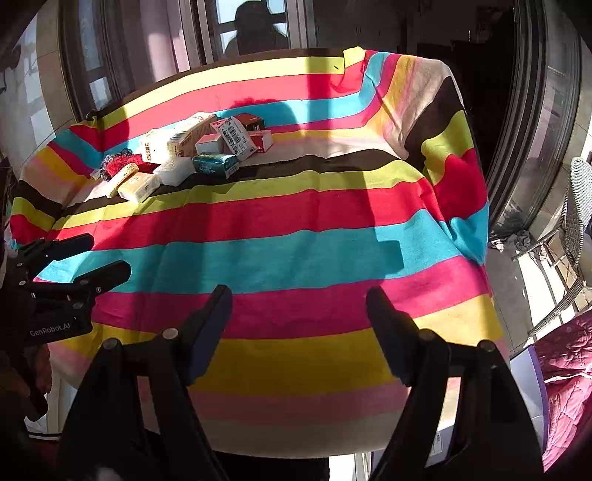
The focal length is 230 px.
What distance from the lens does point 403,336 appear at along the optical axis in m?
0.071

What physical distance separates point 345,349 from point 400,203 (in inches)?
6.42

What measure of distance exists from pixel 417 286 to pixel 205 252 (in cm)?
19.6

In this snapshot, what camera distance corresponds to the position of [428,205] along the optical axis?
215mm

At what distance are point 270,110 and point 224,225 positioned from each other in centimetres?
30.3

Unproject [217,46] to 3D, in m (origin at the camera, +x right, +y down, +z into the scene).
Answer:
(-0.203, -0.465, 0.401)

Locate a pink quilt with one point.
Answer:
[566,370]

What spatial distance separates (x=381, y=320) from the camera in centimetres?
8.6

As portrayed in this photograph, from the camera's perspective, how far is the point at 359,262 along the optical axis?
0.625 ft

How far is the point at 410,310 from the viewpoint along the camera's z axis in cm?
15.1

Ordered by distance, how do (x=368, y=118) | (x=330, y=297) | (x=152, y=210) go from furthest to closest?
(x=368, y=118) → (x=152, y=210) → (x=330, y=297)

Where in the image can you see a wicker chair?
(577, 207)

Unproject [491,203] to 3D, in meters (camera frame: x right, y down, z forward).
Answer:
(0.904, -0.134, 0.785)

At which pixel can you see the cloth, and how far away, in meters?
(296,241), 0.213 meters

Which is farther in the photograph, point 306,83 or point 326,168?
point 306,83

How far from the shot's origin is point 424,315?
14.5 centimetres

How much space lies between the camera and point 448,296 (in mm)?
148

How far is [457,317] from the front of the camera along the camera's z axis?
0.445 feet

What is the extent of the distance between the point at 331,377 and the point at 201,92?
1.703 ft
